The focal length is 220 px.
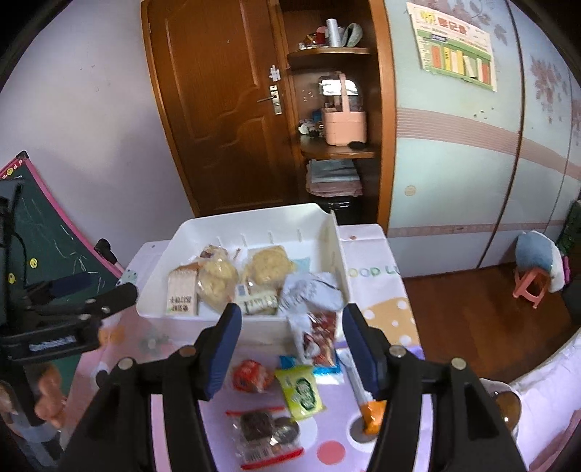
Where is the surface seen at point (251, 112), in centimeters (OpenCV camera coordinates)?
(-24.3, -84.6, 115.6)

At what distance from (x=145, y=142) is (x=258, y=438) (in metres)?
1.49

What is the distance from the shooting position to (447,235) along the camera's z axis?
3.034 ft

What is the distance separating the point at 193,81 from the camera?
993 mm

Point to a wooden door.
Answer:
(217, 108)

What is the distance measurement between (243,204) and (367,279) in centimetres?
138.9

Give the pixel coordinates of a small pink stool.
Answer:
(533, 280)

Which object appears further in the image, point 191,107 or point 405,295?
point 191,107

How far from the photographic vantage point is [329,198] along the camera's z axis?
109.2cm

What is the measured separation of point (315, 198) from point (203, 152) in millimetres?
866

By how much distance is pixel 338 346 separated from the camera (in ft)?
0.93

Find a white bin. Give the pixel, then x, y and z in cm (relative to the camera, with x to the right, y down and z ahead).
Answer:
(189, 232), at (-22.1, -3.8, 44.4)

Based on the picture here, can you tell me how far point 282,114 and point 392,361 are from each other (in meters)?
1.39

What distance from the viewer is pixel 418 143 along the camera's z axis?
656 millimetres

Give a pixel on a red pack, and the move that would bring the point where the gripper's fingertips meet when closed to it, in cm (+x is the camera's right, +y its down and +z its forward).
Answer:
(252, 375), offset (-4.9, 11.9, 11.2)

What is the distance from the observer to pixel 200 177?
1.47 metres

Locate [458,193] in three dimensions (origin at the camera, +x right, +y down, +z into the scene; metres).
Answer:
(0.748, -0.255, 0.765)

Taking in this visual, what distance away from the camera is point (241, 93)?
3.515 ft

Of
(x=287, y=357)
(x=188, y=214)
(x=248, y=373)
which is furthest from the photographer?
(x=188, y=214)

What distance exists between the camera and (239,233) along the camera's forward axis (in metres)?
0.46

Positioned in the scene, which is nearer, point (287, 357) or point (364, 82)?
point (287, 357)

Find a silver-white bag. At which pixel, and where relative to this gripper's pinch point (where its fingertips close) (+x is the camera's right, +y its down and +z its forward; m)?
(312, 290), offset (0.024, 0.013, 0.141)

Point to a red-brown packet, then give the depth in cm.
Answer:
(320,338), 23.1 cm
